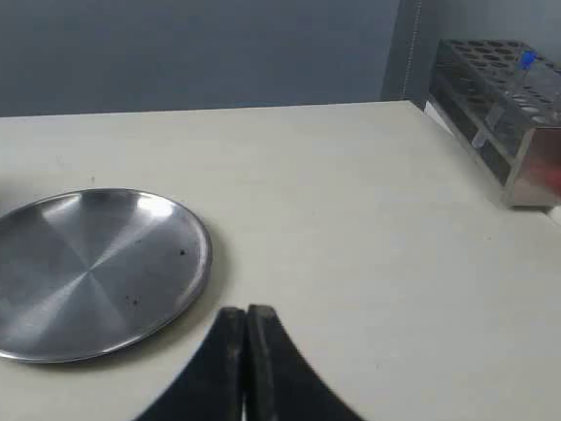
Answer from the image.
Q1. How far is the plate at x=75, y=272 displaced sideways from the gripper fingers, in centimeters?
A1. left 13.7 cm

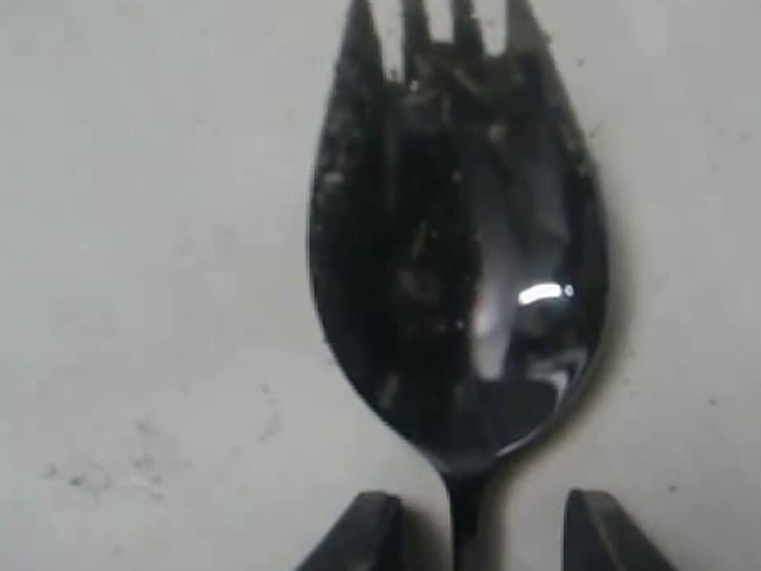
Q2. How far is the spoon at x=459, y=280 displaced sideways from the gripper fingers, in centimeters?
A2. left 0.3 cm

